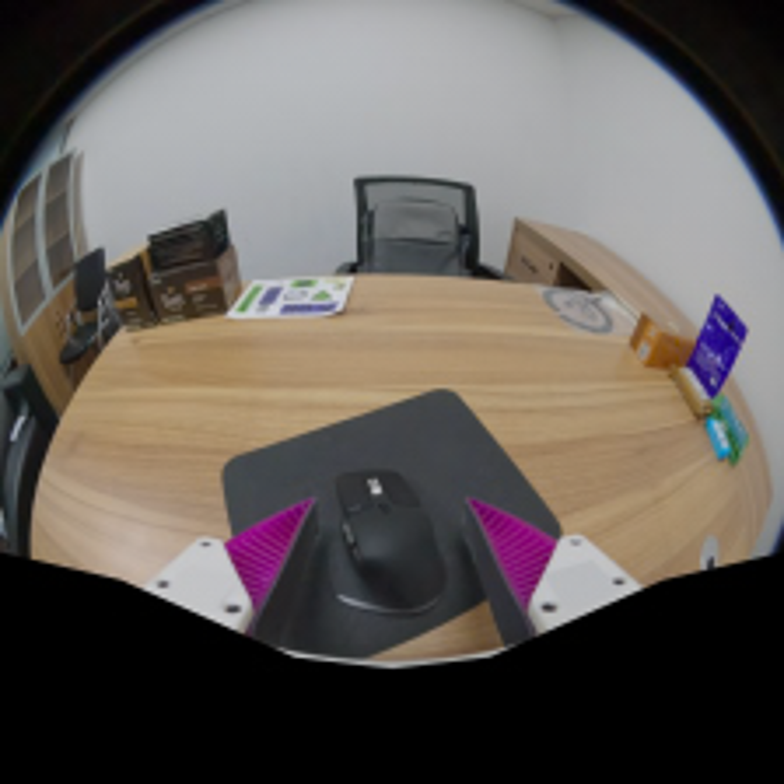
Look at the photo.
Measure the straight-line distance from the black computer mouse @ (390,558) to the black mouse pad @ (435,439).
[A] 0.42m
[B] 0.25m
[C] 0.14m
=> C
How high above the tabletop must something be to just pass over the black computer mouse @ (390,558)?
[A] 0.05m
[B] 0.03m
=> A
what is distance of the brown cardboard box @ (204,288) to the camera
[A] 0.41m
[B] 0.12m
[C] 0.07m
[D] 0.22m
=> A
